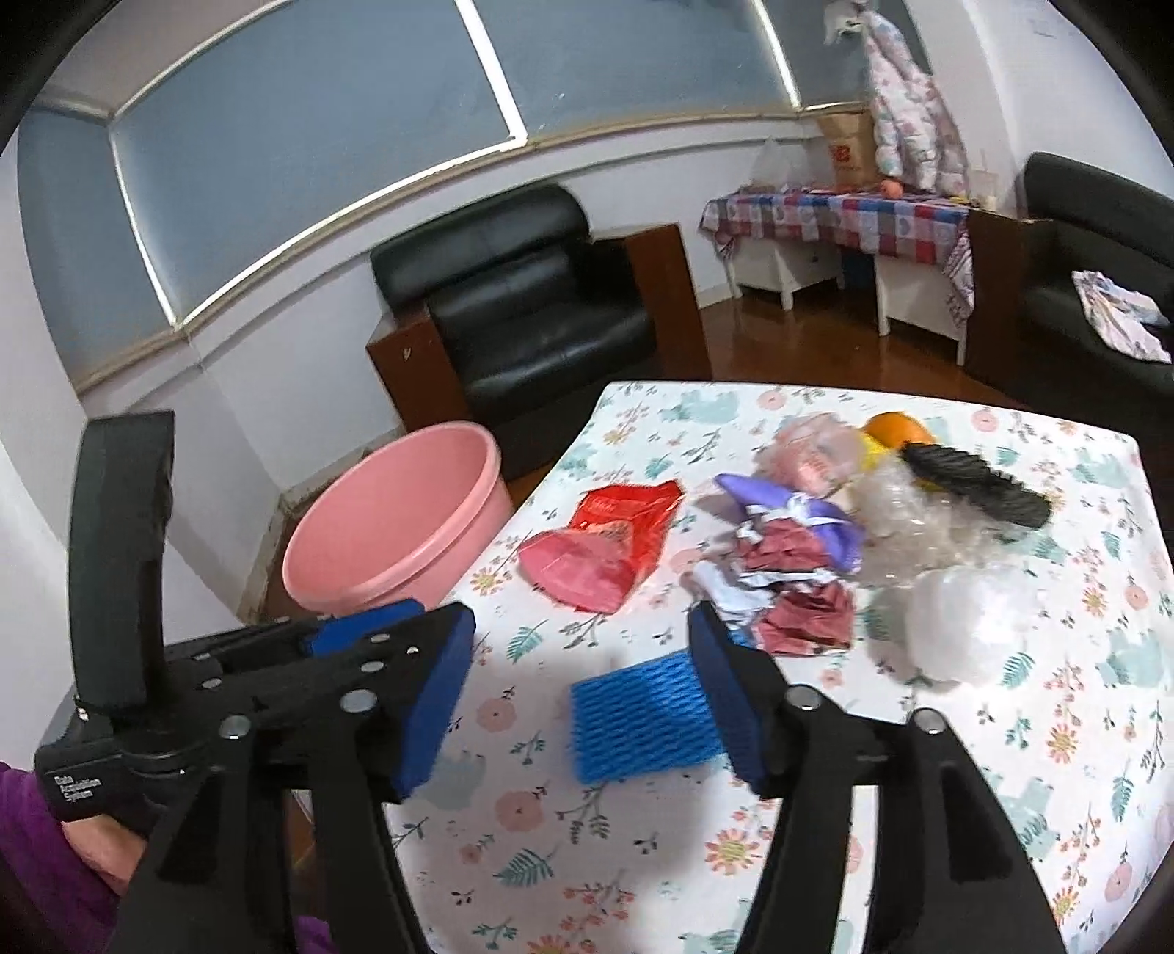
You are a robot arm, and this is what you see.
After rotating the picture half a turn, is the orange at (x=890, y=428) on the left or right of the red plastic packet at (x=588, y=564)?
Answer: Left
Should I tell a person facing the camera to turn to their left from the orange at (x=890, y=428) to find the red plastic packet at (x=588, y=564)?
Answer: No
